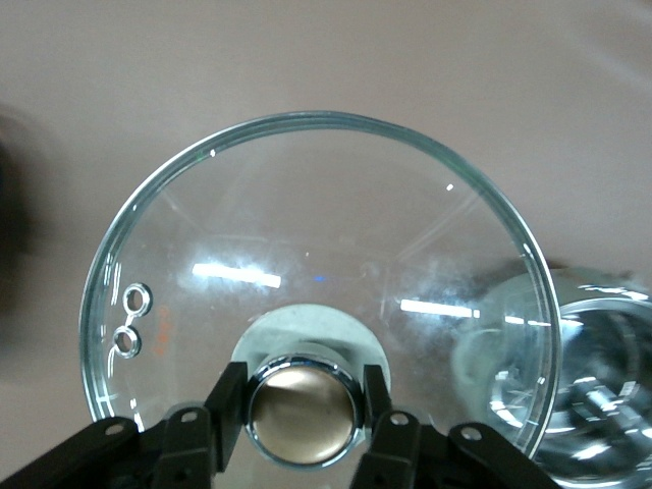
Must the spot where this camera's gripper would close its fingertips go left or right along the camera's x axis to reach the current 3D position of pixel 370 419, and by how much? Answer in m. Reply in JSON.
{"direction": "right", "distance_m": 0.025}

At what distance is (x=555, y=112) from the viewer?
1.632 feet

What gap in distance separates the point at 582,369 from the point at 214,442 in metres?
0.51

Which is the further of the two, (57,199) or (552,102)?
(57,199)

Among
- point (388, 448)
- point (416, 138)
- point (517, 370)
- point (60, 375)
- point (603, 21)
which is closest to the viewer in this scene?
point (388, 448)

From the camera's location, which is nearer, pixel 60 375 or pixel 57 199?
pixel 57 199

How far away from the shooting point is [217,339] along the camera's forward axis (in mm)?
219

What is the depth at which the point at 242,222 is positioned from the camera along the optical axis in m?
0.22

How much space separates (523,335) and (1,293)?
27.12 inches

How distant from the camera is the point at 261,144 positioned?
0.22 metres

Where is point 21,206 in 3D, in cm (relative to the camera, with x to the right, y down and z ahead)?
(-43.4, -6.0, 55.2)

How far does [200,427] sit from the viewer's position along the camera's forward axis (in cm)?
11.0

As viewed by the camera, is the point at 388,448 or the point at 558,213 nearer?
the point at 388,448

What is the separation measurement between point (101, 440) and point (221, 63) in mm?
506

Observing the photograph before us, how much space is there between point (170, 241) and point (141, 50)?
42.4cm

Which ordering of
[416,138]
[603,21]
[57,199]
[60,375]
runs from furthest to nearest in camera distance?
[60,375] → [57,199] → [603,21] → [416,138]

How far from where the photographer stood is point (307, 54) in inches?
19.76

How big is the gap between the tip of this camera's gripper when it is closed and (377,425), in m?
0.06

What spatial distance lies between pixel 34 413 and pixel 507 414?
694 millimetres

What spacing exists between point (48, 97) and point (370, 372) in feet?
1.96

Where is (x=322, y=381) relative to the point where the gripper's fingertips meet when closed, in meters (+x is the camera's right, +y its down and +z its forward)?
(0.008, -0.016, -0.025)

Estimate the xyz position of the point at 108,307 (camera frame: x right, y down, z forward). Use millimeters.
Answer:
(-114, 30, 203)

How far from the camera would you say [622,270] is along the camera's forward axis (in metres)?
0.52

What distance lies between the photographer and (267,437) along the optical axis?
141mm

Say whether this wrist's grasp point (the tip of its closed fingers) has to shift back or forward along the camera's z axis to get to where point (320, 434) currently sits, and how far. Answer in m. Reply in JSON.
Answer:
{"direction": "back", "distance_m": 0.024}

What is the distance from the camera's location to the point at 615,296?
44.0cm

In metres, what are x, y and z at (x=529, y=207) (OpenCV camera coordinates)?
(0.263, -0.055, 0.517)
